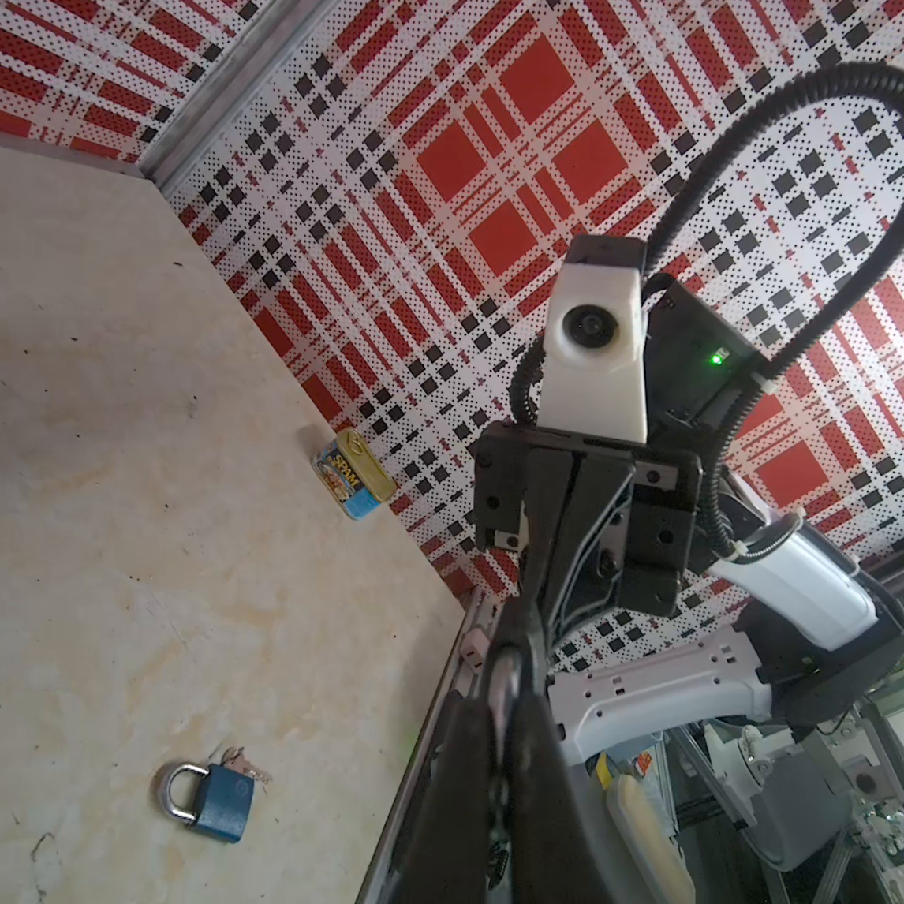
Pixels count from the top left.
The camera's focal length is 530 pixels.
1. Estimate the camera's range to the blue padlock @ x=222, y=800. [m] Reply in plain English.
From where the picture was taken, the blue padlock @ x=222, y=800 is about 0.362 meters away.
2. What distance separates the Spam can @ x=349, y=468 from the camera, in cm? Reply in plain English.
From the viewpoint of this photo, the Spam can @ x=349, y=468 is 65.5 centimeters away.
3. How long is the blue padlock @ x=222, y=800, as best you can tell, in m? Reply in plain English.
The real-world length of the blue padlock @ x=222, y=800 comes to approximately 0.063 meters.
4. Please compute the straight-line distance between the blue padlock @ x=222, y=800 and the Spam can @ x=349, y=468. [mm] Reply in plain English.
From the blue padlock @ x=222, y=800 to the Spam can @ x=349, y=468 it is 349 millimeters.
